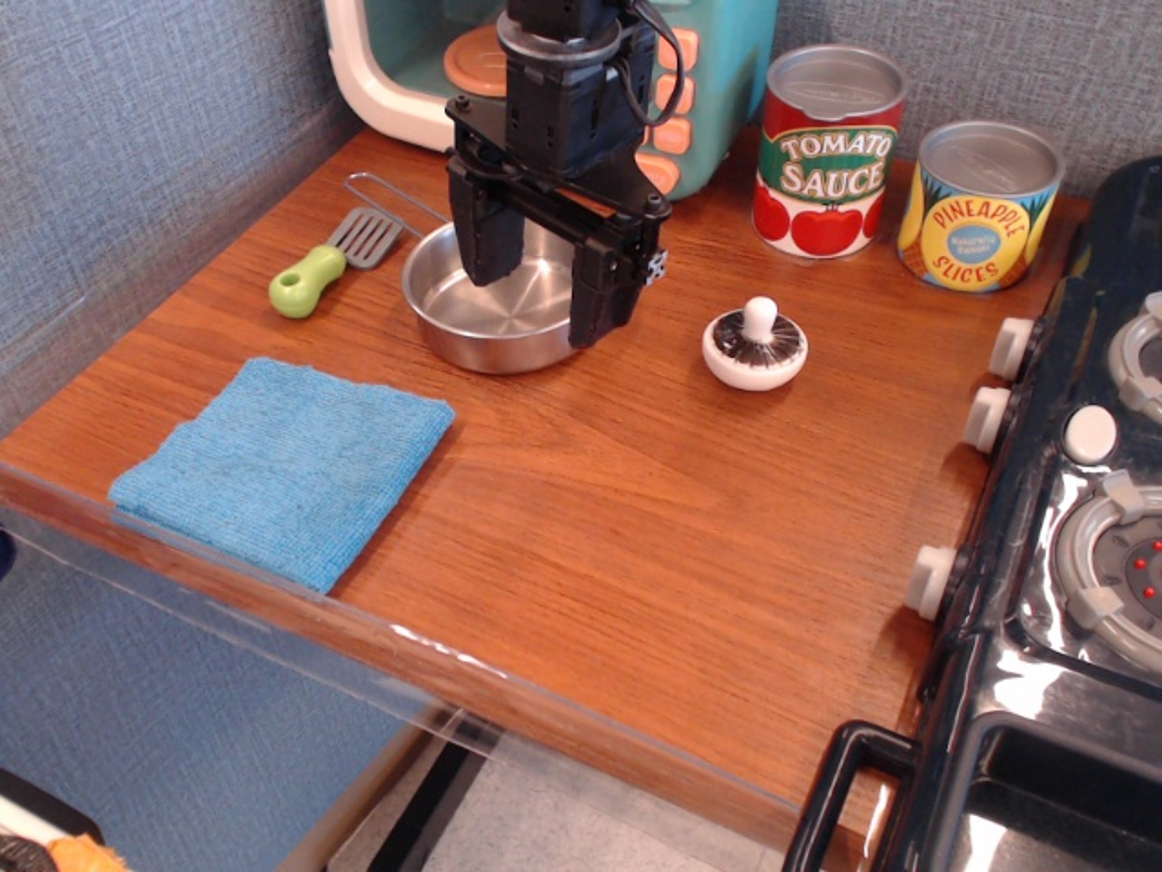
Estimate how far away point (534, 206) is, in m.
0.399
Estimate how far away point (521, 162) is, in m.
0.379
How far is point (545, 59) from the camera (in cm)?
34.1
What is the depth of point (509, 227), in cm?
43.1
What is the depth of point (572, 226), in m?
0.390
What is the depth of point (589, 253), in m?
0.376
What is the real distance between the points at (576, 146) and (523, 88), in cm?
2.5
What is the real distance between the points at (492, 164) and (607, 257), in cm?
7.0
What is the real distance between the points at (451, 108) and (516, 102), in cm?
4.4
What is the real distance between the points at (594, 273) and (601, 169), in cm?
3.5
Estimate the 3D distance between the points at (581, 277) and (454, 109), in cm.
8.1
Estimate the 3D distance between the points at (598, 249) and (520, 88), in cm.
5.9
